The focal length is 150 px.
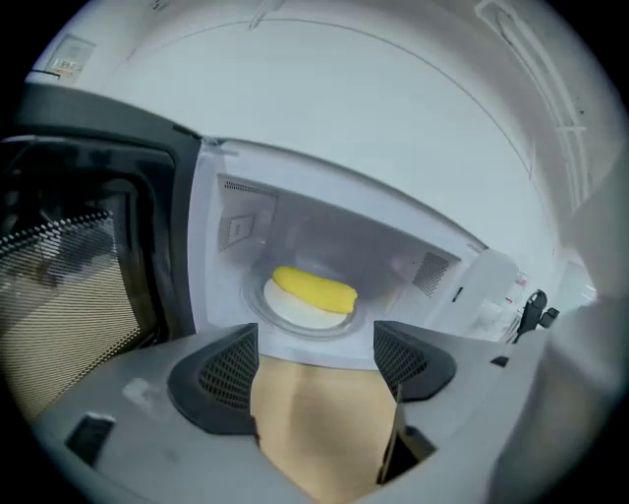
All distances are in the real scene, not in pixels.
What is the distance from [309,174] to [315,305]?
0.599 ft

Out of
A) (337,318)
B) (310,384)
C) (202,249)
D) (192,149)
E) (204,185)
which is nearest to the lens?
(192,149)

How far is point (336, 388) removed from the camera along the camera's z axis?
0.15 m

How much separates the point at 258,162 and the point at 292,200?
0.805 feet

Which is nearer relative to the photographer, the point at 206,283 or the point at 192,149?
the point at 192,149

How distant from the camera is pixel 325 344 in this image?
17.7 centimetres

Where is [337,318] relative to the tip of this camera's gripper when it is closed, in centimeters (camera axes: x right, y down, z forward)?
(2.5, 5.1, 10.6)

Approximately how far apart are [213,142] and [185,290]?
0.13 m

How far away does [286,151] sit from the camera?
99 mm

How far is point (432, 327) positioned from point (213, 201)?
284 millimetres

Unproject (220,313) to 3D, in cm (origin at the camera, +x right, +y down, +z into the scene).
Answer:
(-12.0, 7.9, 16.0)

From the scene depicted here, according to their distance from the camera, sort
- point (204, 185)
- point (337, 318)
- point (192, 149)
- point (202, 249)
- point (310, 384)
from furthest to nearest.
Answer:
point (337, 318)
point (310, 384)
point (202, 249)
point (204, 185)
point (192, 149)

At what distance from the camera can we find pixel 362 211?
0.12 metres

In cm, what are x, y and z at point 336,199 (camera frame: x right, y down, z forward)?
(1.6, -4.0, 11.2)

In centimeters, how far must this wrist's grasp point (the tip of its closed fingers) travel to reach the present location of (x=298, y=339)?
9.2

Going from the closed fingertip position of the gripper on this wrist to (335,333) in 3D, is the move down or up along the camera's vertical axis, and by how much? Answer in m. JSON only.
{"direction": "down", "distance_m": 0.064}

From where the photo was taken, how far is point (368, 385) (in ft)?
0.54

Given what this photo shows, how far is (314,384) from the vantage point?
15.5 cm

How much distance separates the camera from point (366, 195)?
4.32 inches

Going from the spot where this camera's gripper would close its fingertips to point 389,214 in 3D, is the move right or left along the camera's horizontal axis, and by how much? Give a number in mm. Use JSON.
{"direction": "right", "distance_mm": 53}

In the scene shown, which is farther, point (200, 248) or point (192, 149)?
point (200, 248)

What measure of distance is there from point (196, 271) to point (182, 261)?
1.9 cm

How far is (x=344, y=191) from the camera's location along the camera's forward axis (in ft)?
0.36

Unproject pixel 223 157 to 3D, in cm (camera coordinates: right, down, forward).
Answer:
(-7.3, -7.4, 9.5)

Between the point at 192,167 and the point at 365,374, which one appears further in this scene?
the point at 365,374

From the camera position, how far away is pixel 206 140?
0.266 ft

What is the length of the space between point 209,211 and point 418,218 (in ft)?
0.59
